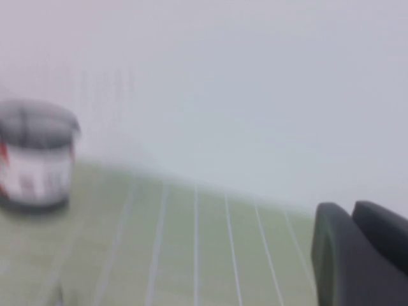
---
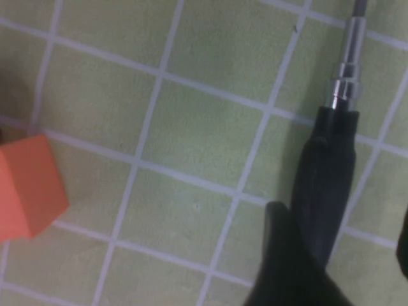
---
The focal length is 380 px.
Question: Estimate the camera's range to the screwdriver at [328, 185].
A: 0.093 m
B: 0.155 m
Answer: B: 0.155 m

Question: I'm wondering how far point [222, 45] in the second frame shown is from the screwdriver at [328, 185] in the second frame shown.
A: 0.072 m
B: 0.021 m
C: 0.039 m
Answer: A: 0.072 m

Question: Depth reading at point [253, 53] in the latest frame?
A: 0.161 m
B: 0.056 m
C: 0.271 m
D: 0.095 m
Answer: A: 0.161 m

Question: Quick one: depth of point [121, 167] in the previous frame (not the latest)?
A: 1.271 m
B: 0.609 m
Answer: B: 0.609 m

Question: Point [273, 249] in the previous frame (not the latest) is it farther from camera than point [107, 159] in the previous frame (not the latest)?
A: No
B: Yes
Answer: A: No

